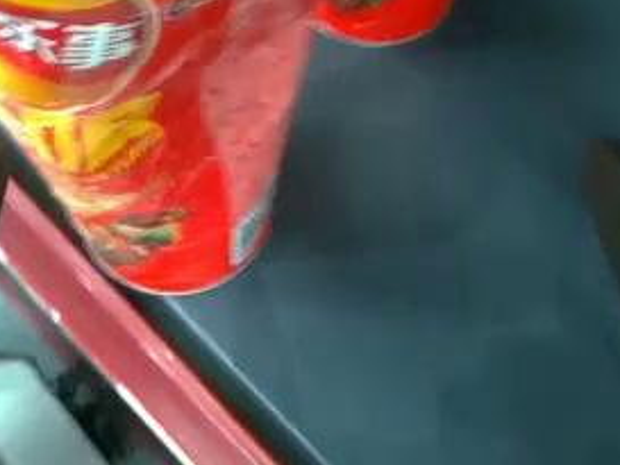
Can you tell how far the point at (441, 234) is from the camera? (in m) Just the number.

0.270

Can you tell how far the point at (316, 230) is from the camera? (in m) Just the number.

0.265

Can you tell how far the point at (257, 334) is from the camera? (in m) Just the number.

0.250

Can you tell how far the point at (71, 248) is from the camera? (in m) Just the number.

0.250

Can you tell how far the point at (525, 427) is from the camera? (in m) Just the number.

0.253

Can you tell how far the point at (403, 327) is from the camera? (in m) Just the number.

0.258

